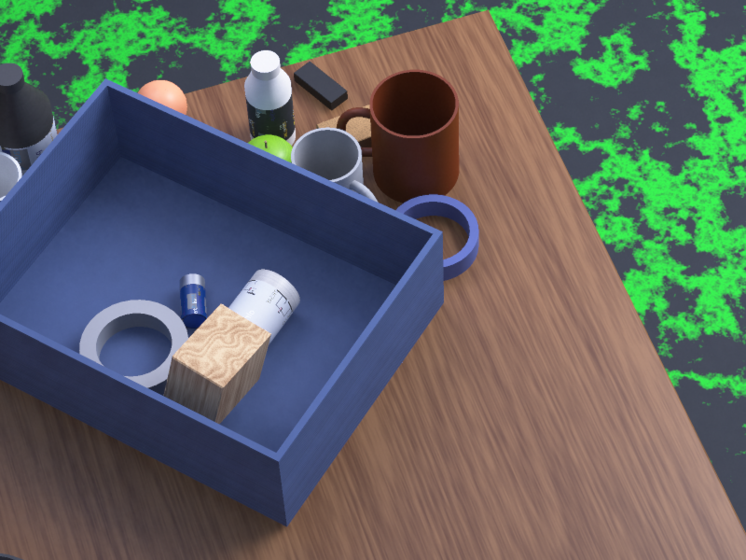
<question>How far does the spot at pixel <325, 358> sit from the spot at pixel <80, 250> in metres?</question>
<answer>About 0.29 m, straight-line.</answer>
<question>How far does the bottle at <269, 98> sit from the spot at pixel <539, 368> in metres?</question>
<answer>About 0.40 m, straight-line.</answer>
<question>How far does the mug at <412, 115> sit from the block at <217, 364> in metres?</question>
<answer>About 0.42 m, straight-line.</answer>
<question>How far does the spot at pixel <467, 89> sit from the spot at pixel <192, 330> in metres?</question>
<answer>About 0.42 m, straight-line.</answer>
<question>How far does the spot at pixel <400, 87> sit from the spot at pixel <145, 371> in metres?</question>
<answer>About 0.40 m, straight-line.</answer>
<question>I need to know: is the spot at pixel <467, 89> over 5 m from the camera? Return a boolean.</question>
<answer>False</answer>
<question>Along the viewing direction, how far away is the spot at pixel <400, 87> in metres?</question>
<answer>It's about 2.46 m away.</answer>
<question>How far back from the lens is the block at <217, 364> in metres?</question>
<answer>The camera is 2.23 m from the block at <217, 364>.</answer>
